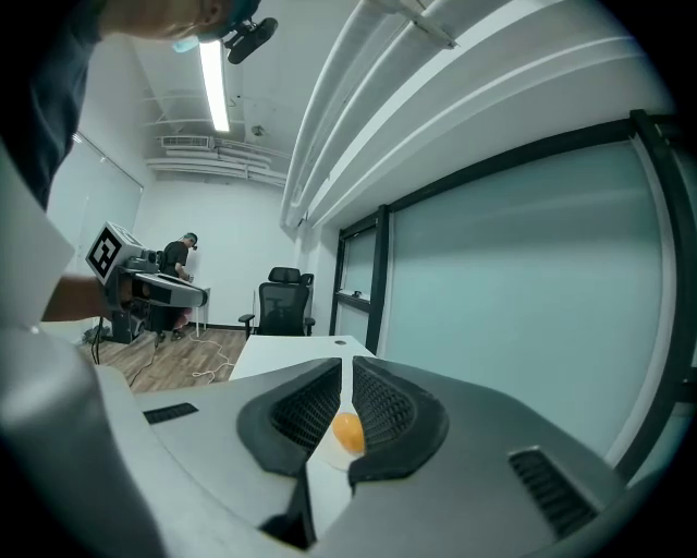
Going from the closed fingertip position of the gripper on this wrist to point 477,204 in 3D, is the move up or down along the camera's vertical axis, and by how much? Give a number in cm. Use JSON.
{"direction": "up", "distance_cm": 44.0}

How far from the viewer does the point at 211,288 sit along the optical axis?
2.384m

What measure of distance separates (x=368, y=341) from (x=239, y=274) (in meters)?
2.510

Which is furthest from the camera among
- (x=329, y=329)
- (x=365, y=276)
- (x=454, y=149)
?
(x=329, y=329)

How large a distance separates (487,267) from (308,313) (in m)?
2.039

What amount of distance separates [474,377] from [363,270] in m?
1.344

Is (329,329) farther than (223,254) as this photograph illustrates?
No

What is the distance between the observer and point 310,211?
234.2 centimetres

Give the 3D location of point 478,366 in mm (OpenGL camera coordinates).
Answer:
(650, -451, -631)

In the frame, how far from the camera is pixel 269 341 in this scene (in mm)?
775

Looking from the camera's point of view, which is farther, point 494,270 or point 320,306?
point 320,306

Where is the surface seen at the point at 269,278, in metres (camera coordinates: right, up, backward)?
(-0.832, -0.023, -1.642)

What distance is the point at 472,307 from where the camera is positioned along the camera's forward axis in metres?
0.719

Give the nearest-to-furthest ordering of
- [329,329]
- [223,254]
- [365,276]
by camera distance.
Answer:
[365,276], [329,329], [223,254]

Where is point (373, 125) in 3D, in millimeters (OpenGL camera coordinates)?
(155, 939, -809)

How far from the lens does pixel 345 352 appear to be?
77.1 centimetres

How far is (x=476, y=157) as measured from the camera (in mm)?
604

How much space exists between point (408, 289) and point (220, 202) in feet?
10.979

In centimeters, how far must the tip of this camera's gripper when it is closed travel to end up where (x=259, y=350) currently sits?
73.9

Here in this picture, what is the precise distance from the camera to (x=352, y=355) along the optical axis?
0.743m

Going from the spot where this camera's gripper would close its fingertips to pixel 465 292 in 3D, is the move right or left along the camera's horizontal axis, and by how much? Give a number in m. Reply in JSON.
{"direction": "right", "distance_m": 0.629}

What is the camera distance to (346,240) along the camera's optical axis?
214.3 centimetres

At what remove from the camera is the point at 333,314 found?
7.186 feet

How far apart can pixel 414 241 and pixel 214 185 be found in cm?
348.9

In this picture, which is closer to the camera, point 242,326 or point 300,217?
point 300,217

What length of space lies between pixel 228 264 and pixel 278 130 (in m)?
2.355

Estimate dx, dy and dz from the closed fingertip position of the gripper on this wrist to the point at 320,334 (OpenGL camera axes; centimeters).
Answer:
(-36.7, -73.3, -204.3)
